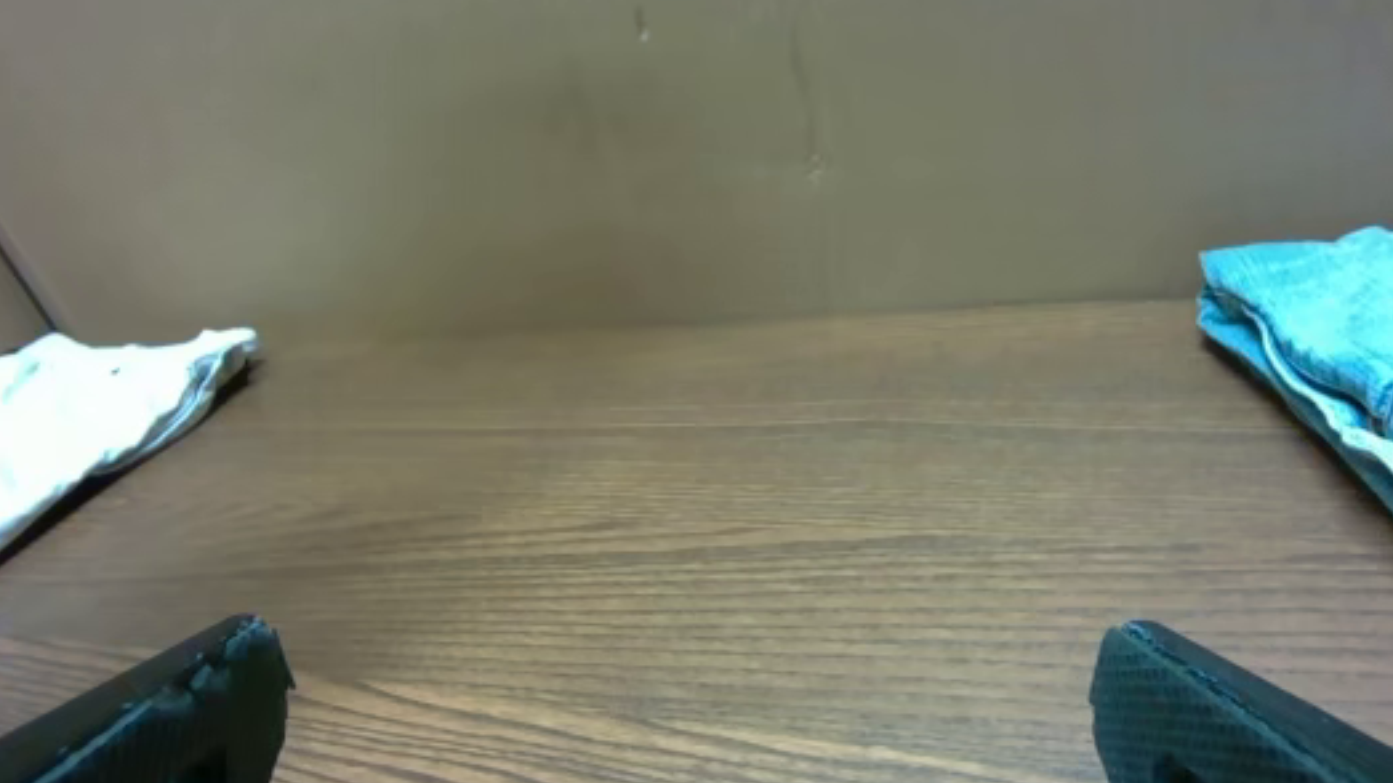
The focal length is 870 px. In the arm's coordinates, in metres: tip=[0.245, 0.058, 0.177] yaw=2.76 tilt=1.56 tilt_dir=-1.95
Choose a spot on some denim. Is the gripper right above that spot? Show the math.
Denim: at (1383, 323)
Spot straight below the gripper: below the picture
Error right in the picture ≈ 0.284 m
Error up in the picture ≈ 0.275 m
Picture right, in the arm's axes = (cos(yaw), sin(yaw)) = (cos(2.76), sin(2.76)) = (-0.928, 0.372)
Picture up, in the arm's axes = (-sin(yaw), cos(yaw)) = (-0.372, -0.928)
Move = error right × picture right + error up × picture up = 0.284 × (-0.928, 0.372) + 0.275 × (-0.372, -0.928) = (-0.366, -0.150) m
New position = tip + move = (0.245, 0.058) + (-0.366, -0.150) = (-0.121, -0.092) m
Distance to move = √((-0.366)² + (-0.150)²) = 0.396 m
Lined up (within 0.02 m)? 0.396 ≥ 0.02, so no
